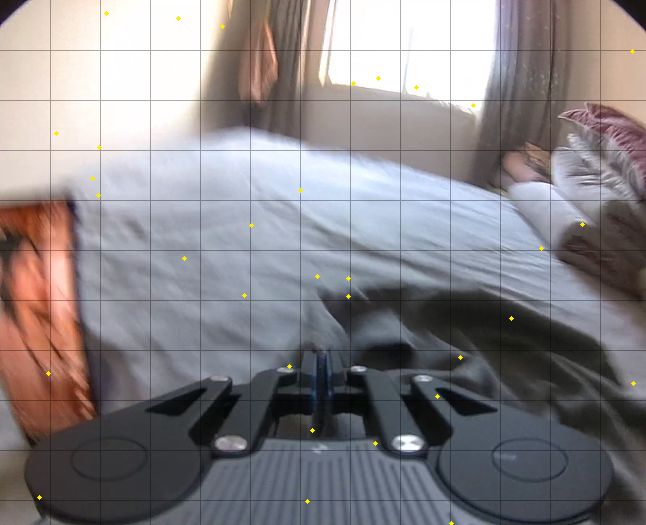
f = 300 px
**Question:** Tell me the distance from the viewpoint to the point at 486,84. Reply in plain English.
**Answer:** Depth: 159 cm.

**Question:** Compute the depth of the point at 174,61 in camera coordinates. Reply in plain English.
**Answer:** I'd say 138 cm.

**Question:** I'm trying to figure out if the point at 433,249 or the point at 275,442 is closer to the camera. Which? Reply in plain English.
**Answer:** Pretty sure it's the point at 275,442.

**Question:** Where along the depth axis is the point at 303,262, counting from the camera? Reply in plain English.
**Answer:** Somewhere near 37 cm.

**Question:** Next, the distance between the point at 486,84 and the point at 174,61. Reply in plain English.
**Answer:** ~216 cm

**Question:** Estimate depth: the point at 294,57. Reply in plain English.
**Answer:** Close to 188 cm.

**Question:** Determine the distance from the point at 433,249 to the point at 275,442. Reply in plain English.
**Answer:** Close to 47 cm.

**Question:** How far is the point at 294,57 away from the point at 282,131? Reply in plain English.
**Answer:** My estimate is 65 cm.

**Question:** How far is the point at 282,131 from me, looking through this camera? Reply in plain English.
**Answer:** About 222 cm.

